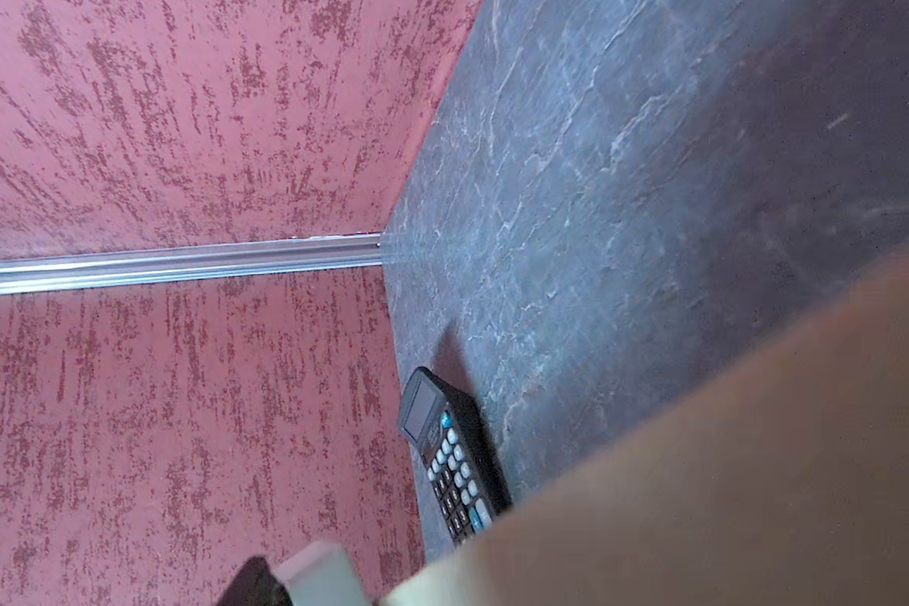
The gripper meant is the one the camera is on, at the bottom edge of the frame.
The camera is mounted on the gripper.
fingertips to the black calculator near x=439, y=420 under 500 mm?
yes
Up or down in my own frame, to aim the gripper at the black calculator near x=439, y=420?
down
